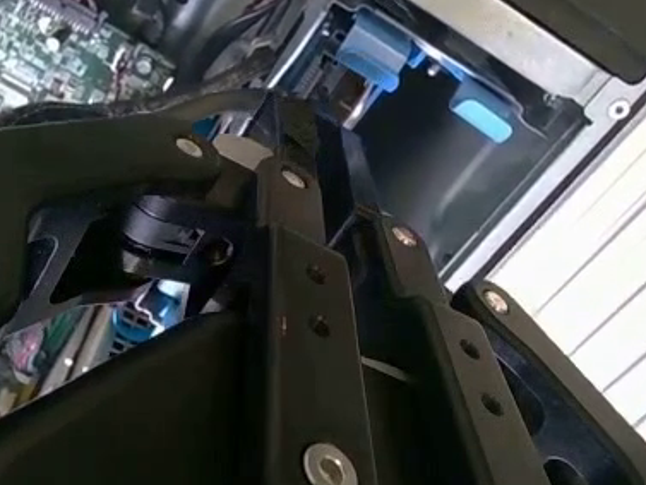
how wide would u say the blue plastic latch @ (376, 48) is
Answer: About 1.5 centimetres.
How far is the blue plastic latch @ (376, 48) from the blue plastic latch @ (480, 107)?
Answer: About 2.9 centimetres.
